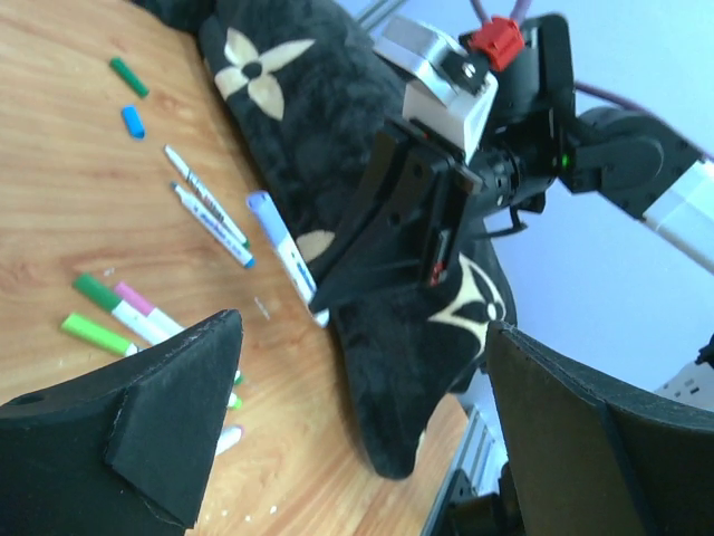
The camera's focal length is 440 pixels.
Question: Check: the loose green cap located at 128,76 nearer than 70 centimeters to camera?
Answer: Yes.

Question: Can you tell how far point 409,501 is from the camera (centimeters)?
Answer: About 49.1 centimeters.

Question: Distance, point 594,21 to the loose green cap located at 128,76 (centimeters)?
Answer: About 68.0 centimeters.

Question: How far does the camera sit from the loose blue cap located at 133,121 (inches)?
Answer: About 16.2 inches.

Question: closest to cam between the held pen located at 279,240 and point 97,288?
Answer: The held pen located at 279,240.

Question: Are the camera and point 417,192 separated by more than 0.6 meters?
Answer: No.

